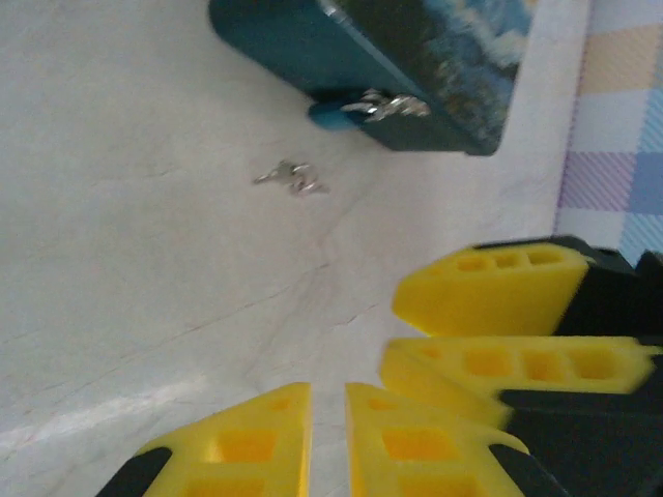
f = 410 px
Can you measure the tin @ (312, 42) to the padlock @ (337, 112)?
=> 5.8 centimeters
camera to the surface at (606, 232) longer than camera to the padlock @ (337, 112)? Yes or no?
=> Yes
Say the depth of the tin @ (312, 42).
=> 16.9 centimeters
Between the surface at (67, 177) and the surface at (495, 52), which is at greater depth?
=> The surface at (495, 52)
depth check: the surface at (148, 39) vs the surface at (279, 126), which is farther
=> The surface at (279, 126)
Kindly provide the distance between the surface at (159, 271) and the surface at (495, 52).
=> 21.9 centimeters
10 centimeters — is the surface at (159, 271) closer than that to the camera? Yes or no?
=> No
